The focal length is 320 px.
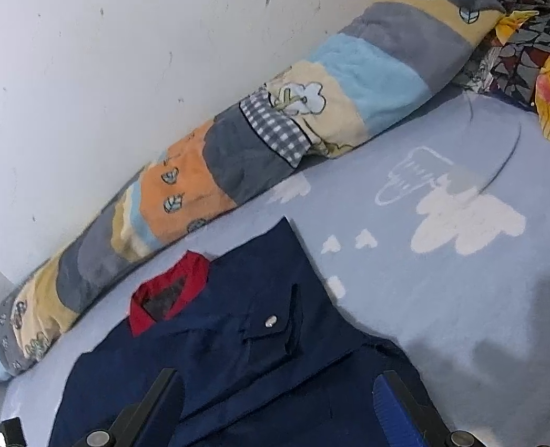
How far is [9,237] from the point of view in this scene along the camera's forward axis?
1027 mm

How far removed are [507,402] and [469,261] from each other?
139mm

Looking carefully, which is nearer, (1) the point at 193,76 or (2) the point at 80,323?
(2) the point at 80,323

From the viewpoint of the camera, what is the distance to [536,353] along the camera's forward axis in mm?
168

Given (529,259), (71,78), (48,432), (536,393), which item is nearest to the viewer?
(536,393)

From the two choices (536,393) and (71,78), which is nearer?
(536,393)

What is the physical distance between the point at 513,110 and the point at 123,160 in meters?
1.10

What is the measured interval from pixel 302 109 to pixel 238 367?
42.8cm

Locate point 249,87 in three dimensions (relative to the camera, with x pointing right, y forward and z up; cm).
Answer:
(-8.4, 102.8, 46.3)

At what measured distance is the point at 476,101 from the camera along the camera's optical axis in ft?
1.52

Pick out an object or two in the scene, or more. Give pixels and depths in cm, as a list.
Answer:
- patchwork bolster [242, 149]: 56.2 cm
- white wall [58, 86]: 84.9 cm
- navy jacket [268, 402]: 25.1 cm
- pale blue bed [531, 349]: 17.3 cm

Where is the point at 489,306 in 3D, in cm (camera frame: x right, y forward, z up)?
(17.9, 22.0, -6.0)

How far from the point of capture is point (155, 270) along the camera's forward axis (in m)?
0.61

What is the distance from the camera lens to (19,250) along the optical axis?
1063mm

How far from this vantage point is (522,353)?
0.18 metres

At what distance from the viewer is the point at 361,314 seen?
288 millimetres

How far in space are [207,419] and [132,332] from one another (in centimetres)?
26.2

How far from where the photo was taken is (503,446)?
13.5cm
